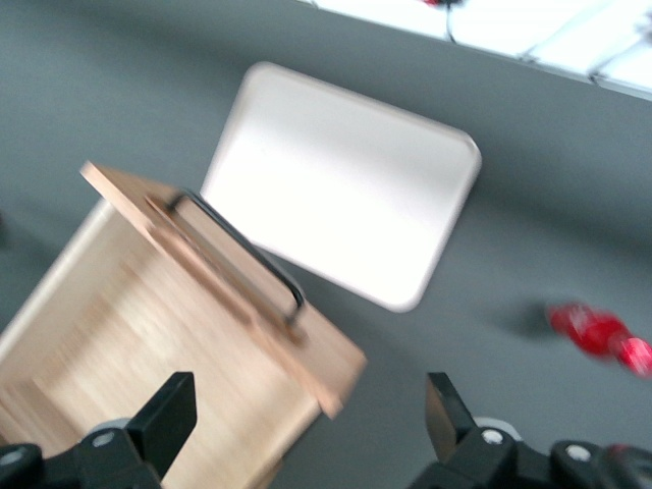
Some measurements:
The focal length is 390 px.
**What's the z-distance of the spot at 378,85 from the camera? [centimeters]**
58.6 centimeters

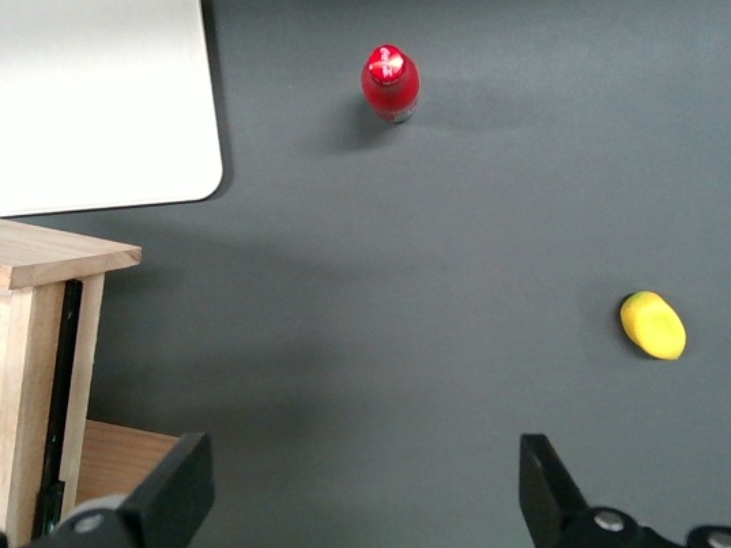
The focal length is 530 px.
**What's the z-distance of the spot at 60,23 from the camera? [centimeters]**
57.4 centimeters

